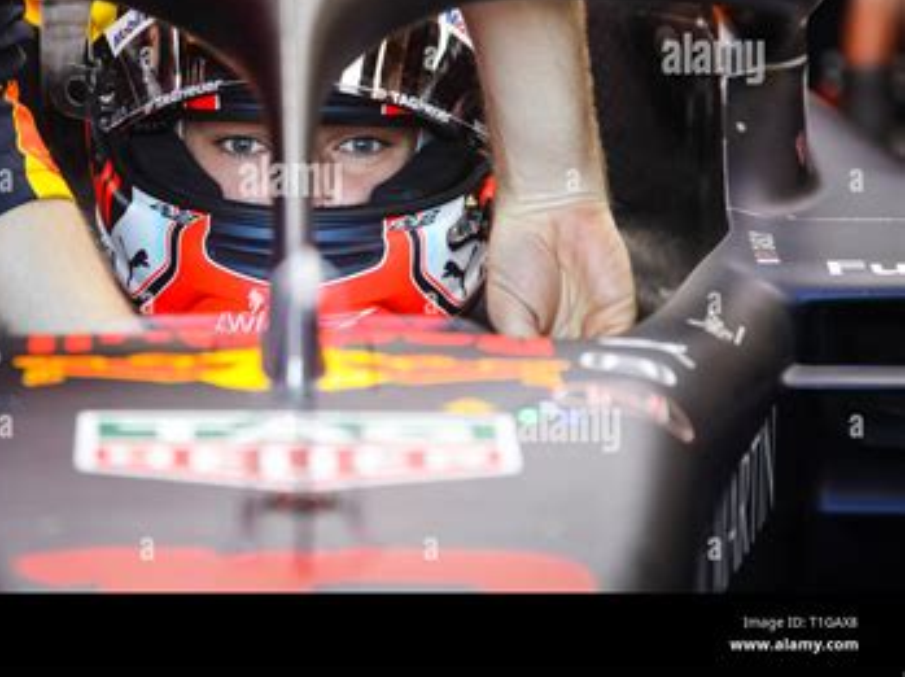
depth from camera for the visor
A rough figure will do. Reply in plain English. 2.0 metres or so.
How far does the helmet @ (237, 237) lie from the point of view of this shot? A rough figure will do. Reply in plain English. It's roughly 2.0 metres from the lens.
